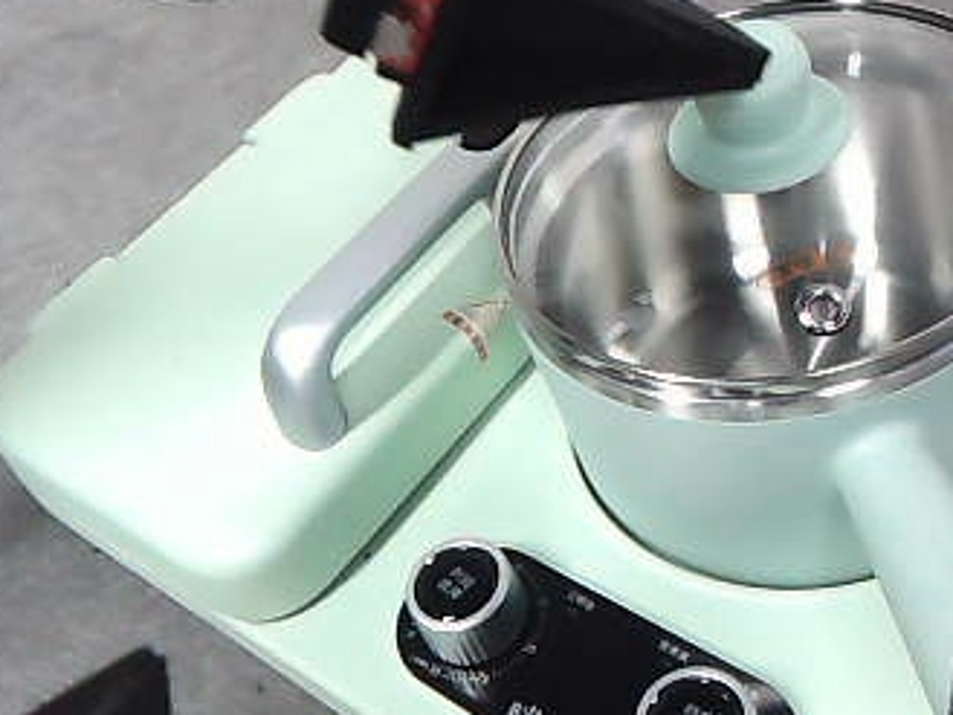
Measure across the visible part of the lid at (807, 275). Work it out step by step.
Physical span: about 8.5 cm
Endpoints: (751, 87), (843, 395)
Apparent span = sqrt((843 - 751)^2 + (395 - 87)^2) = 321 px
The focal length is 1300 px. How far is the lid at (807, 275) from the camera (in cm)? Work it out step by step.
Distance = focal length * physical span / apparent span = 1300 * 8.5 / 321 = 34.4 cm
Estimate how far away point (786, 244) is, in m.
0.36
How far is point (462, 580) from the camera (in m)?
0.38
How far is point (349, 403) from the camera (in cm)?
41.3
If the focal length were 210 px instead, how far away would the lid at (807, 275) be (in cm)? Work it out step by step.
Distance = focal length * physical span / apparent span = 210 * 8.5 / 321 = 5.6 cm
